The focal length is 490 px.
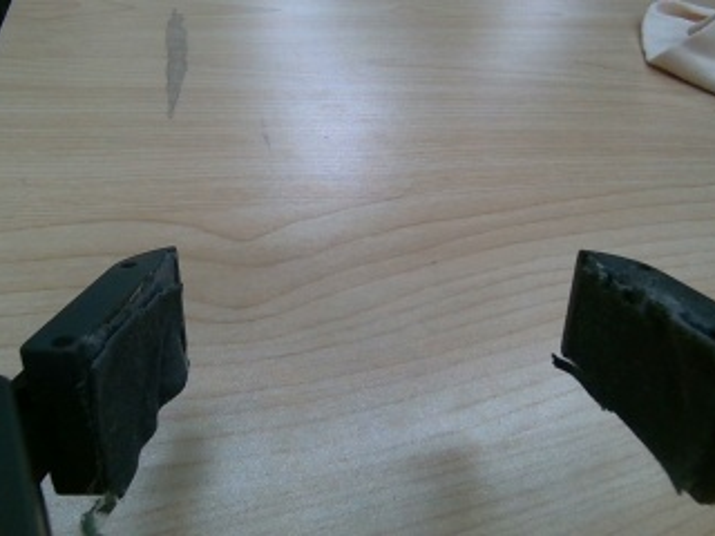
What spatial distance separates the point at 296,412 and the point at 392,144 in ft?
0.38

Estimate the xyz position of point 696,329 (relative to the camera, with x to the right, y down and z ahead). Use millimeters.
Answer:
(47, 9, 71)

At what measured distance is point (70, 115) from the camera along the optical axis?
6.76 inches

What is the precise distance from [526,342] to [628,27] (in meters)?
0.26

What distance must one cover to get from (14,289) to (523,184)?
17.3cm

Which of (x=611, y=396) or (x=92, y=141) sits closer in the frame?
(x=611, y=396)

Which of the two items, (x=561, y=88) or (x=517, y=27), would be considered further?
(x=517, y=27)

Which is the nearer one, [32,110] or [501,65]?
[32,110]

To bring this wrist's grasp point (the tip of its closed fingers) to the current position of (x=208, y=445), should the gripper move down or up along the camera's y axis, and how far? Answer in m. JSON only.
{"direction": "down", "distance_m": 0.033}

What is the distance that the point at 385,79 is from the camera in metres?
0.22

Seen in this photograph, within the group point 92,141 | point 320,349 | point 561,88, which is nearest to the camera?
point 320,349

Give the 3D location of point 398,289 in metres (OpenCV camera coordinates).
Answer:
(0.012, 0.006, 0.146)

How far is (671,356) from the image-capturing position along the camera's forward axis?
0.245ft

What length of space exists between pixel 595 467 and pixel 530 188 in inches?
4.08

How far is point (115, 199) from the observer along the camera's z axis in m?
0.15

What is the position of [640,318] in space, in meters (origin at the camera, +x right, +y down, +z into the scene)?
(0.045, 0.008, 0.080)

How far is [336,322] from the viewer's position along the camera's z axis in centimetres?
13.5

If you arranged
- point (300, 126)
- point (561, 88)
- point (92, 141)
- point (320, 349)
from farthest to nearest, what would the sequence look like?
point (561, 88) → point (300, 126) → point (92, 141) → point (320, 349)

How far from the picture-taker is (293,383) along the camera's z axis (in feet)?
0.40

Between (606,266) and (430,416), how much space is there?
0.06 m

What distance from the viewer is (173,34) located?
0.718 ft

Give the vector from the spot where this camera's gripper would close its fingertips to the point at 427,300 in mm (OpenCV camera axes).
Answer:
(18, 2, 32)

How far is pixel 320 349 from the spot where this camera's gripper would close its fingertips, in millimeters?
24

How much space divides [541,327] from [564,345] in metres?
0.05

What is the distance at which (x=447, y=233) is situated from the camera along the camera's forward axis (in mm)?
165

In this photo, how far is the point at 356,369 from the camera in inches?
5.01

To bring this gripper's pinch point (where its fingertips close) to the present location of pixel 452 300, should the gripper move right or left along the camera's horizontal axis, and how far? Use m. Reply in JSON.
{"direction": "right", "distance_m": 0.026}
